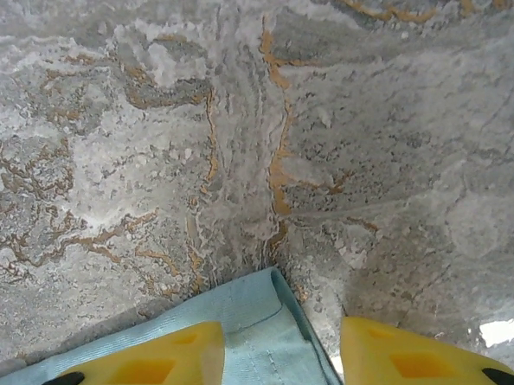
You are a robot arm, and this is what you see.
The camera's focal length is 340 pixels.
Q: How far are the tips of the gripper jaws from the cloth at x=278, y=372? I need it in cm.
A: 1.9 cm
